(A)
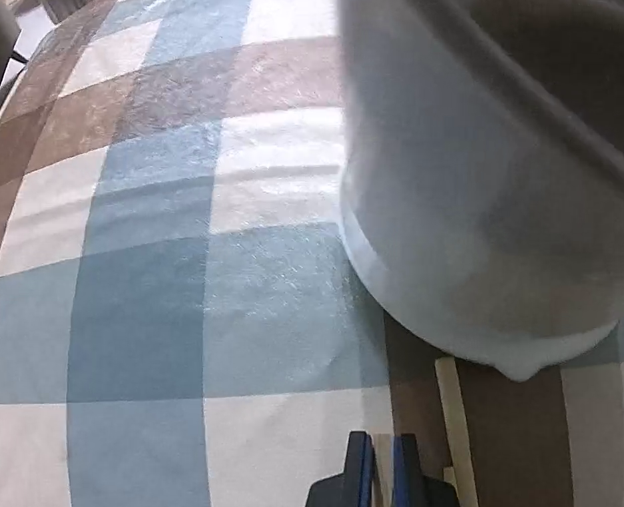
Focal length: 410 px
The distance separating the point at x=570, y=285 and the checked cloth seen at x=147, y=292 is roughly 15.4 cm.
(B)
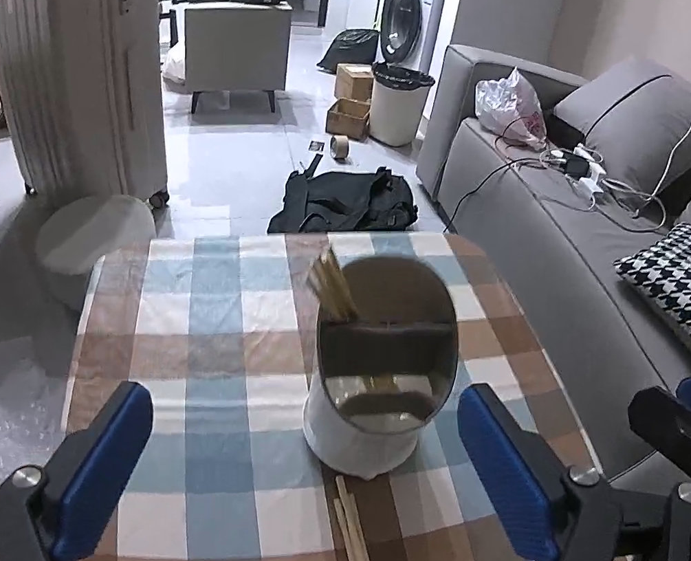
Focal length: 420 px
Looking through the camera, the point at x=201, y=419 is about 38.7 cm away.
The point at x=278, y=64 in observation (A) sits 22.2 cm from the camera.
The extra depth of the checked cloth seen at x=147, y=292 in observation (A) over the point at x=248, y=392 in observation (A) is 2.2 cm.
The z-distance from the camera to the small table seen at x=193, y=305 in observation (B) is 48.7 cm.
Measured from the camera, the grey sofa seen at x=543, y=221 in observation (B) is 82.4 cm away.
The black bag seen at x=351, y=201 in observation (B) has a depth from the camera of 116.3 cm.
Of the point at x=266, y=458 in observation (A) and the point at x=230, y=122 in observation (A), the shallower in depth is the point at x=266, y=458 in observation (A).
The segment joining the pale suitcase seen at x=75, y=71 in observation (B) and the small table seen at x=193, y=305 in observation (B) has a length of 62.9 cm.
